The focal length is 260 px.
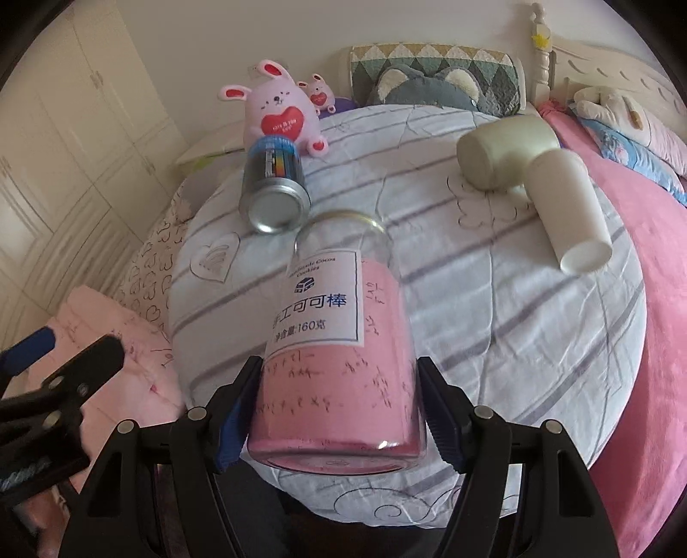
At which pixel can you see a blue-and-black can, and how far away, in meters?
(273, 193), 0.208 meters

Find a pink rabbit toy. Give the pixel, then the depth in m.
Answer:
(279,116), 0.280 m

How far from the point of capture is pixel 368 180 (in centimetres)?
26.6

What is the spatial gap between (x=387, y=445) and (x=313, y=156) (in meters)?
0.34

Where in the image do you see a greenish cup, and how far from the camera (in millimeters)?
(503,150), 181 millimeters

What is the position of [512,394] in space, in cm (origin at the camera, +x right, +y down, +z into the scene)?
(10.5, 6.0, 12.7)

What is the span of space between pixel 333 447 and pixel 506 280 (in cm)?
17.0

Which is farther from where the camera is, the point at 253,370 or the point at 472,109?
the point at 472,109

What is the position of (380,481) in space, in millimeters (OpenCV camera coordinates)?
(24, 107, 123)

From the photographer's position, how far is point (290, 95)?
0.27 m

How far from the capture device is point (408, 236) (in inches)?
8.34

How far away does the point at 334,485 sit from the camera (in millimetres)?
129

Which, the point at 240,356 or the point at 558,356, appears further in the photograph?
the point at 240,356

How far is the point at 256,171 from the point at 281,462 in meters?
0.23

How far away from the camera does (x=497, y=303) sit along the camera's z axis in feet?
0.53

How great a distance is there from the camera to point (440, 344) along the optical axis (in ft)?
0.52

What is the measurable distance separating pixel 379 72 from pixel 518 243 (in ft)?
3.23

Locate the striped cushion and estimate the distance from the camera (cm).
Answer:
(494, 301), 16.3 cm

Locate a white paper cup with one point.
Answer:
(571, 215)

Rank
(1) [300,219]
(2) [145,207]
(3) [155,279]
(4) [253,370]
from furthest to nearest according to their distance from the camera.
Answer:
(2) [145,207] > (3) [155,279] > (1) [300,219] > (4) [253,370]

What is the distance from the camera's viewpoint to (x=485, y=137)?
7.28 inches

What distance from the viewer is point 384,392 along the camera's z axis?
8.1cm

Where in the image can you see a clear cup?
[339, 356]
